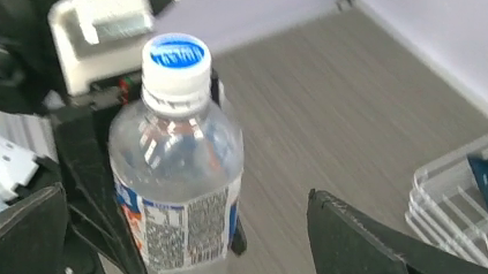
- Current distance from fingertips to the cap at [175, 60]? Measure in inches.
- 2.5 in.
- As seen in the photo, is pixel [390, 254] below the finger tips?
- Yes.
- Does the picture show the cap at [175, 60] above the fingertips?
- Yes.
